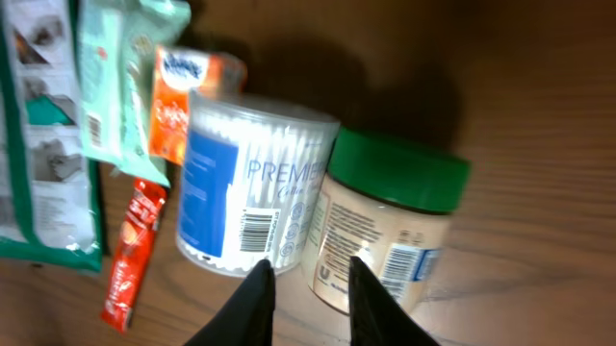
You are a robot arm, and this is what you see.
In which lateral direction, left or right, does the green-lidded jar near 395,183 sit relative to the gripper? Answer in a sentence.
Measured against the claw, the green-lidded jar near 395,183 lies right.

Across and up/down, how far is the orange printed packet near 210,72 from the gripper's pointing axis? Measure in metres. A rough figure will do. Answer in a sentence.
Aligning the claw with the orange printed packet near 210,72 in the tool frame takes 0.06 metres to the left and 0.05 metres up.

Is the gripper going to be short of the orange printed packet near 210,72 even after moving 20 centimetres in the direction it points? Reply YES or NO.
NO.

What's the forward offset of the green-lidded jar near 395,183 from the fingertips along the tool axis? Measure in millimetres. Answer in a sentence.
The forward offset of the green-lidded jar near 395,183 from the gripper's fingertips along the tool axis is 45 millimetres.

